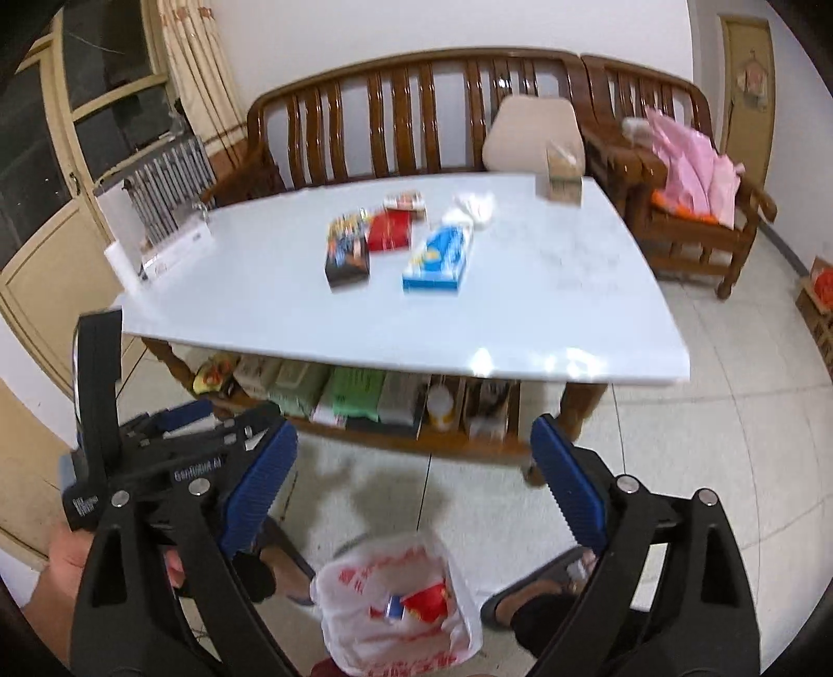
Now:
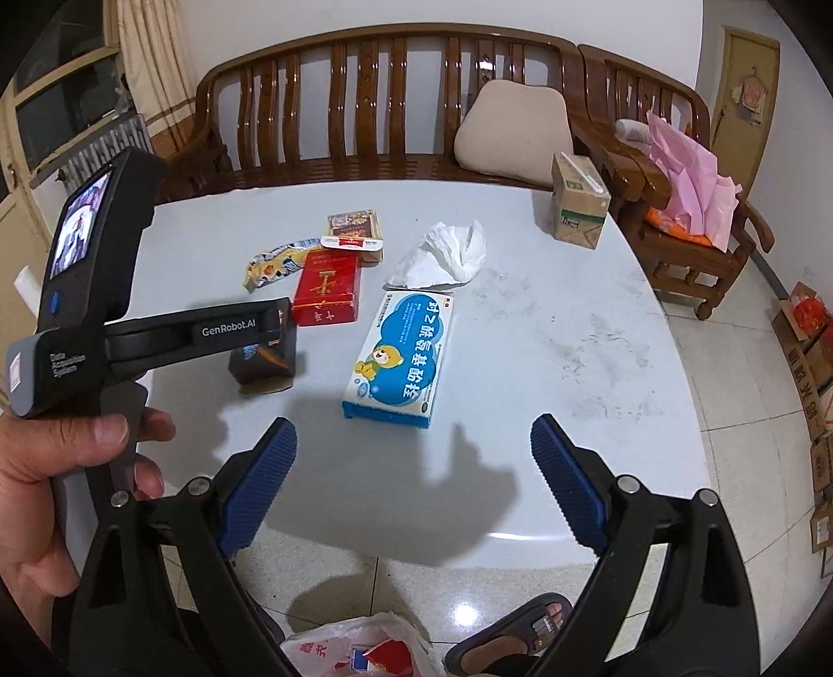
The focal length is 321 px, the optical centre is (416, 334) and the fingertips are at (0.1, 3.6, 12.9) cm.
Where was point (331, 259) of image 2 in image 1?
[391, 216]
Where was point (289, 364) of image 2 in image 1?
[365, 266]
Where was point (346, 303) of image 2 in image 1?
[404, 237]
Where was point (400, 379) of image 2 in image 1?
[440, 266]
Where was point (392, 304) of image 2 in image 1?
[433, 232]
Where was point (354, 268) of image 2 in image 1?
[407, 220]
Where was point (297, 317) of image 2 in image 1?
[370, 247]
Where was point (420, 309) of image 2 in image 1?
[451, 232]
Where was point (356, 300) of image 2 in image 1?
[410, 236]
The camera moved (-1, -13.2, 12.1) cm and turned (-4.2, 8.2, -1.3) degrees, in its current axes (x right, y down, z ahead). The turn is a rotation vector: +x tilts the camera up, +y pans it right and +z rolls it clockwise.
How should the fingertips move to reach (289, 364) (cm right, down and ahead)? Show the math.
Same point in image 1: (365, 266)
Lens distortion: small
With the camera's turn undone = (365, 266) rotated by (4.2, -8.2, 1.3) degrees = (317, 236)
Parallax in y = 236 − 364 = -128 px
Pixels from centre = 236 − 334 = -98 px
Depth = (focal length × move down − pixels from centre × move ahead) ÷ parallax = (321 × (-13.2) − (-98) × 12.1) ÷ (-128) = (-4237.2 − (-1185.8)) ÷ (-128) = -3051.4 ÷ (-128) = 23.8 cm
Right of the camera ≈ -10.0 cm
Down from the camera ≈ 2.3 cm
Offset = (right, down, depth) − fingertips = (-10.0, 2.3, 23.8) − (0.1, 3.6, 12.9) = (-10.1, -1.3, 10.9) cm
Between the fingers? no
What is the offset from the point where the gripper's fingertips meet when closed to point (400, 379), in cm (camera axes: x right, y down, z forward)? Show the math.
Same point in image 1: (440, 266)
Lens distortion: small
With the camera's turn undone = (440, 266) rotated by (4.2, -8.2, 1.3) degrees = (396, 241)
Parallax in y = 241 − 379 = -138 px
Pixels from centre = 241 − 334 = -93 px
Depth = (focal length × move down − pixels from centre × move ahead) ÷ parallax = (321 × (-13.2) − (-93) × 12.1) ÷ (-138) = (-4237.2 − (-1125.3)) ÷ (-138) = -3111.9 ÷ (-138) = 22.6 cm
Right of the camera = (x − centre x) × depth ÷ focal length = (400 − 416) × 22.6 ÷ 321 = -1.1 cm
Down from the camera = (y − centre y) × depth ÷ focal length = (379 − 334) × 22.6 ÷ 321 = 3.2 cm
Offset = (right, down, depth) − fingertips = (-1.1, 3.2, 22.6) − (0.1, 3.6, 12.9) = (-1.2, -0.4, 9.7) cm
Between the fingers? no
